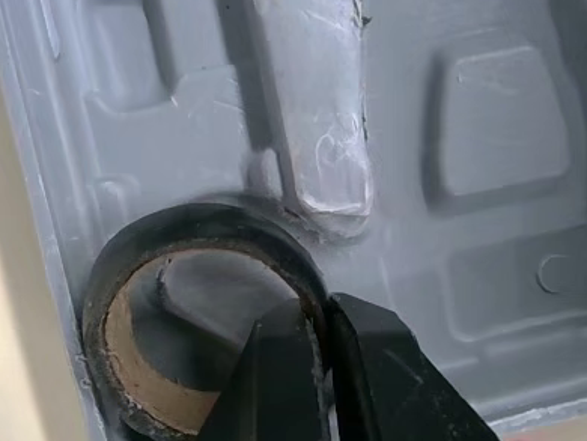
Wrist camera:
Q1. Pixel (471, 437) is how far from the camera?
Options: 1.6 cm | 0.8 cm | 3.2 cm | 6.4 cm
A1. 6.4 cm

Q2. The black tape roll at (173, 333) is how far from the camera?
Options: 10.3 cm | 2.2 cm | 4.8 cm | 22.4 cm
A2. 10.3 cm

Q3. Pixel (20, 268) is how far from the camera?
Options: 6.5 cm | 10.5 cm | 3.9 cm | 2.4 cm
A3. 10.5 cm

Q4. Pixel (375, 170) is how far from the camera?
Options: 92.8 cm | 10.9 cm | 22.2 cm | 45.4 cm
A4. 10.9 cm

